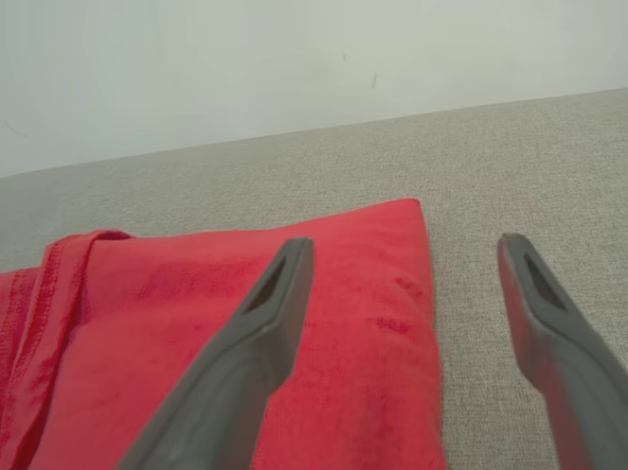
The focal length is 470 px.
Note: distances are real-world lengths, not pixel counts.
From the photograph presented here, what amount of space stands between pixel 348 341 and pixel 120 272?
119 mm

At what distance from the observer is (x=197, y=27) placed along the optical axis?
65.2cm

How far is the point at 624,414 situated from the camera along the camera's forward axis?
58 mm

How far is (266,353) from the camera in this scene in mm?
89

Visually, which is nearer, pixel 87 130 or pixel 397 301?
pixel 397 301

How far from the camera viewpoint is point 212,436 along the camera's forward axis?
70 millimetres

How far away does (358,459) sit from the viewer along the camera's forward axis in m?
0.154

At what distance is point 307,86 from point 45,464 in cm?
55.7

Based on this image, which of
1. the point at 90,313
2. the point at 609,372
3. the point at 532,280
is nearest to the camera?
the point at 609,372

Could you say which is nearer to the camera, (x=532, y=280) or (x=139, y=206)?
(x=532, y=280)

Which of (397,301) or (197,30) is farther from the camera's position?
(197,30)

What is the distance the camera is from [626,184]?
0.249 metres

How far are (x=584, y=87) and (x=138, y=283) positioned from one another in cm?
56.6

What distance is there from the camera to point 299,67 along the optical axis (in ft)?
2.099

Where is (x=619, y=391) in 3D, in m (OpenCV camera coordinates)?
(0.045, 0.024, 0.061)

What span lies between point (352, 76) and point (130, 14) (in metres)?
0.302

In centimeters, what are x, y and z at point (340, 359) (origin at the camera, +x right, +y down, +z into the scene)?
(1.0, 4.8, 18.0)

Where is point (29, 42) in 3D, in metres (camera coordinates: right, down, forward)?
(-0.390, -0.271, 0.737)

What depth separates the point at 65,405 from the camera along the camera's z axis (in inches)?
7.75

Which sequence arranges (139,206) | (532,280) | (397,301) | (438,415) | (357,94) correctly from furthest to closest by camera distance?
(357,94)
(139,206)
(397,301)
(438,415)
(532,280)

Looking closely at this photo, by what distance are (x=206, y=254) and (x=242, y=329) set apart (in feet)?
0.486

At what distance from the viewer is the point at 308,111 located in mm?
669

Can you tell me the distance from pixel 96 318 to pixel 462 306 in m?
0.170
